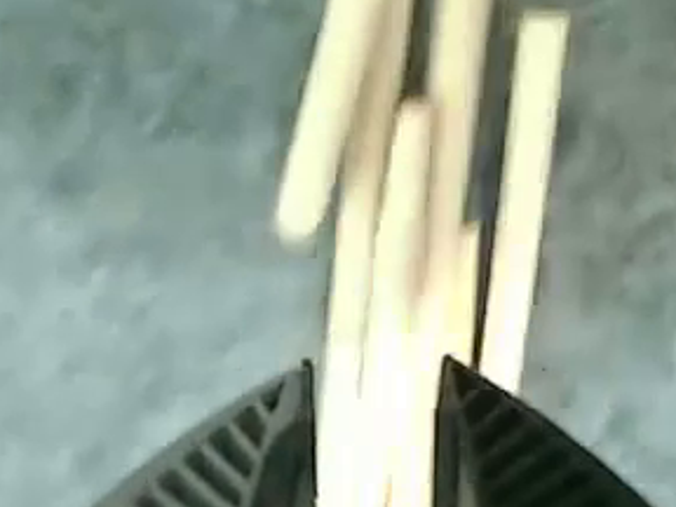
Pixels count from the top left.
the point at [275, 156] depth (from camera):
13.4 cm
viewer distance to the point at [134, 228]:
13.7 cm
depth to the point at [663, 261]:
14.5 cm
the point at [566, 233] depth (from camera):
14.2 cm
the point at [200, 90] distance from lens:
12.9 cm
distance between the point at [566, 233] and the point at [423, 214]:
2.1 cm
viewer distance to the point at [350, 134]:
13.1 cm
